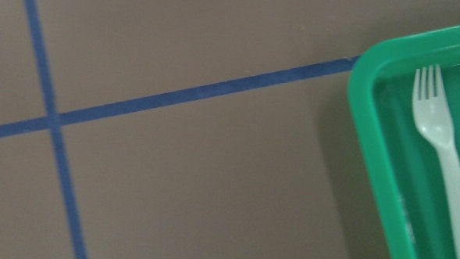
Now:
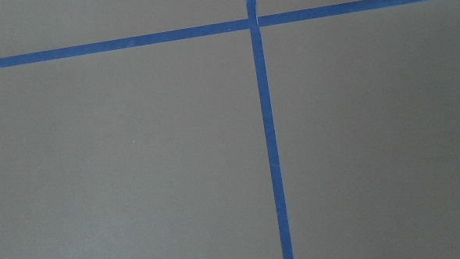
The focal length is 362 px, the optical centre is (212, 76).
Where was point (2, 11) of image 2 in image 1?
out of view
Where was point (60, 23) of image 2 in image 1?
out of view
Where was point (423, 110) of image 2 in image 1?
[267, 226]
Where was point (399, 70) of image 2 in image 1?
[234, 174]
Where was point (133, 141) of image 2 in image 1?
out of view
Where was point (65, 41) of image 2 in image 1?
out of view
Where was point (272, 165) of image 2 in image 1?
out of view
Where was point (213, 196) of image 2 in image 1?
out of view
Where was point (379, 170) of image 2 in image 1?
out of view
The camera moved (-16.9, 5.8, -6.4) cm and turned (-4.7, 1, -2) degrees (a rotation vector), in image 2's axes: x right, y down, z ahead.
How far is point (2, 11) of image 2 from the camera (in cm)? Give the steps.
In image 1: out of view, so can't triangulate
Depth ≈ 37.9 cm
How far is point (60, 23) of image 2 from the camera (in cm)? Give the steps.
In image 1: out of view, so can't triangulate
Depth ≈ 37.4 cm
